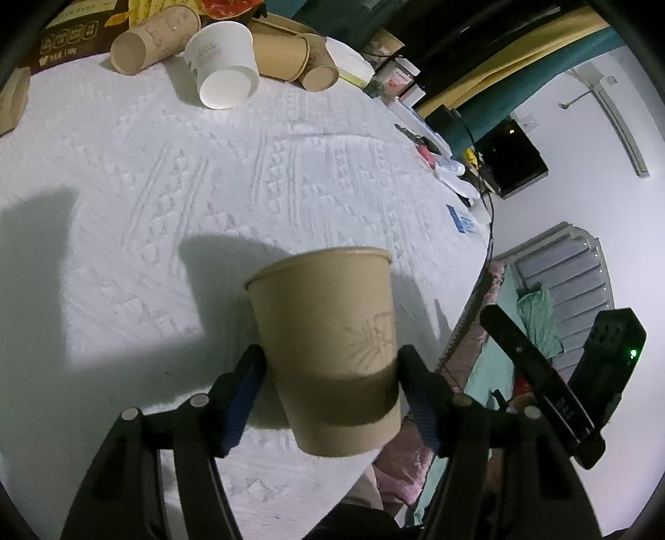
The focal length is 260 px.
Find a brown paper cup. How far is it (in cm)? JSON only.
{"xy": [322, 306], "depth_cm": 9.7}
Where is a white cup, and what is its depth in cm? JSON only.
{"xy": [234, 77], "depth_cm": 14.8}
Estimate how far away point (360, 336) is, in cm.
9.9
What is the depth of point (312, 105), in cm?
26.7
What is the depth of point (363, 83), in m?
0.395
